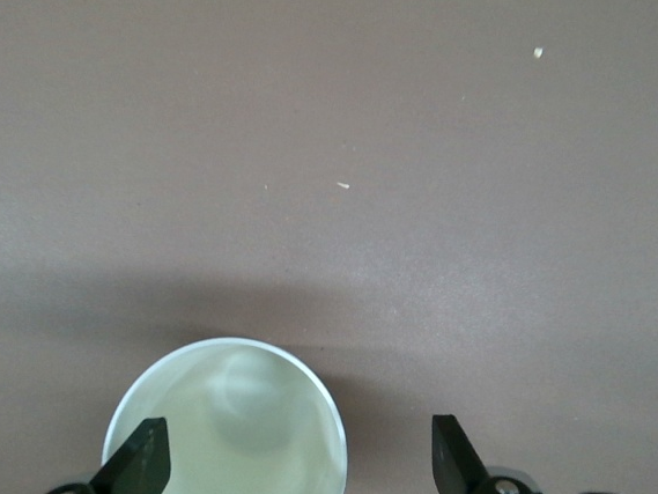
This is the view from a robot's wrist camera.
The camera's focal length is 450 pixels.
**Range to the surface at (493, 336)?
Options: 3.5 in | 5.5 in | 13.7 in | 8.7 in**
8.7 in

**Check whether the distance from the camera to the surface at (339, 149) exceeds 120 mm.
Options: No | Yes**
Yes

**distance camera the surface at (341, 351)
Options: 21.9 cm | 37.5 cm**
21.9 cm

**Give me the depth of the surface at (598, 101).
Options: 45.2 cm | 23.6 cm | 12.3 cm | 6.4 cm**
23.6 cm

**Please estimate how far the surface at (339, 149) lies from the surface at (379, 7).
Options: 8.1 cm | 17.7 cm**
8.1 cm

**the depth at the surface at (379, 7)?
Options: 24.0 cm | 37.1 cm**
24.0 cm

